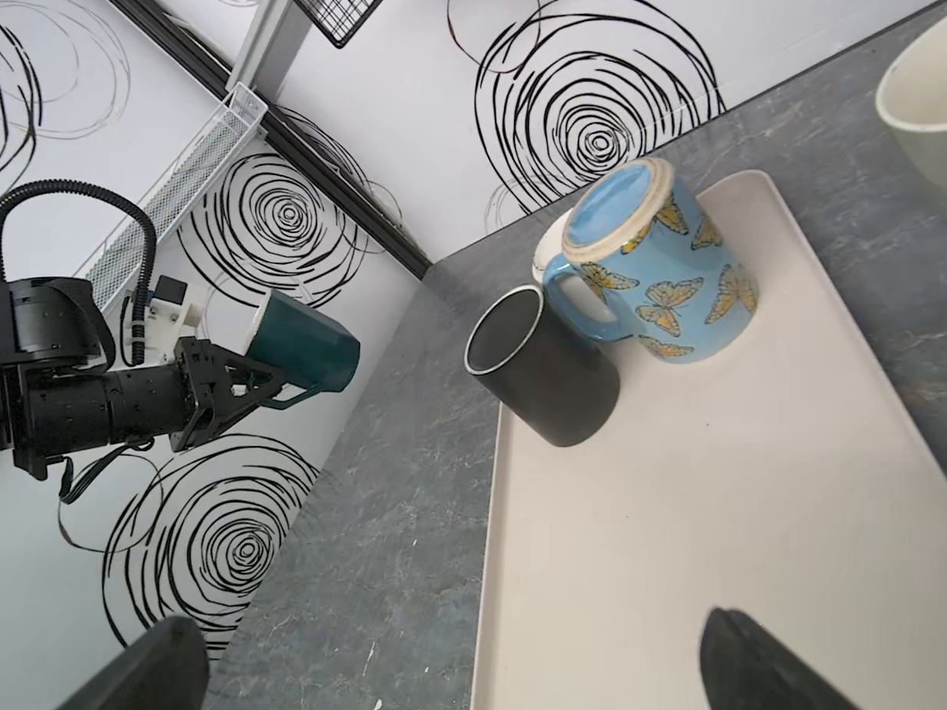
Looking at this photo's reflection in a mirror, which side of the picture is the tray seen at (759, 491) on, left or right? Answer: Left.
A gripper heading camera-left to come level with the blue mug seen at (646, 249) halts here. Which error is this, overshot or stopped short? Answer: Overshot.
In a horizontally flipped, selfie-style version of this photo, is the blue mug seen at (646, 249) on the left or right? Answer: Left.
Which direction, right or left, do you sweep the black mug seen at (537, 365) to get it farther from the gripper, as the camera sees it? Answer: Right.
